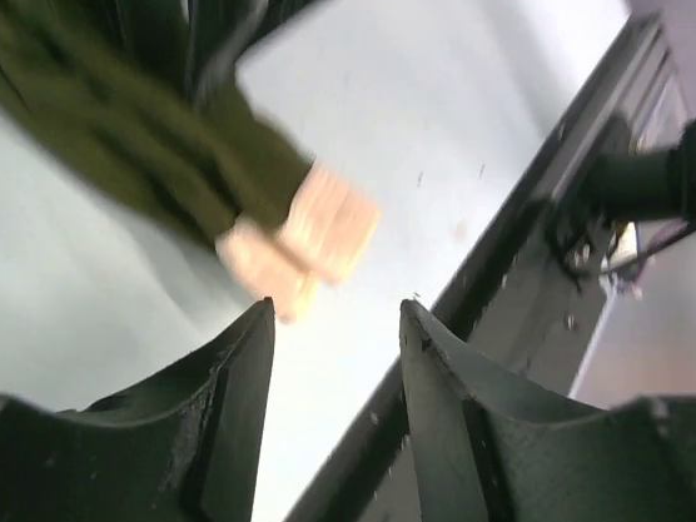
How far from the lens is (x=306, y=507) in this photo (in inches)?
9.02

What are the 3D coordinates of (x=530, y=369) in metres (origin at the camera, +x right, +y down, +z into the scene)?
(0.129, 0.077, 0.348)

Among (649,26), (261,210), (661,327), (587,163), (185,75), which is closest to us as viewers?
(185,75)

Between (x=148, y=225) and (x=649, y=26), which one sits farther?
(x=649, y=26)

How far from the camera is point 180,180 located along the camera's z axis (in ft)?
0.590

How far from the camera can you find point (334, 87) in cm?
25.6

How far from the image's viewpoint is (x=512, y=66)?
1.219 ft

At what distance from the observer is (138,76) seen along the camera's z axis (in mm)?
164

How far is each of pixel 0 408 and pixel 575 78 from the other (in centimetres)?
49.3

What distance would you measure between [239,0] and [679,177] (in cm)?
36.8

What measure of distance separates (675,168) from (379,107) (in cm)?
24.4

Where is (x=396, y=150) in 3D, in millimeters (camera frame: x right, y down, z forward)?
(28, -64, 283)

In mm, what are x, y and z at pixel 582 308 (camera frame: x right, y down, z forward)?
(193, 39, 403)

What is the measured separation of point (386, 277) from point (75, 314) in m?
0.155

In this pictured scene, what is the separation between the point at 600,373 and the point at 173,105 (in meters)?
0.404

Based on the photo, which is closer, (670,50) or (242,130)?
(242,130)

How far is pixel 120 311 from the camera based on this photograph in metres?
0.181

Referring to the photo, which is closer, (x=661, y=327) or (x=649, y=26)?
(x=661, y=327)

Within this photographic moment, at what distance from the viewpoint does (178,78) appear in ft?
0.556

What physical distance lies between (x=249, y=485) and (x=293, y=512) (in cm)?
12.8

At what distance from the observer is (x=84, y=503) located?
4.8 centimetres

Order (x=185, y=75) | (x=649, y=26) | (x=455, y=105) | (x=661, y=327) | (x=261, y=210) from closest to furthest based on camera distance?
1. (x=185, y=75)
2. (x=261, y=210)
3. (x=455, y=105)
4. (x=661, y=327)
5. (x=649, y=26)

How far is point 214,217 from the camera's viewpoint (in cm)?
18.6
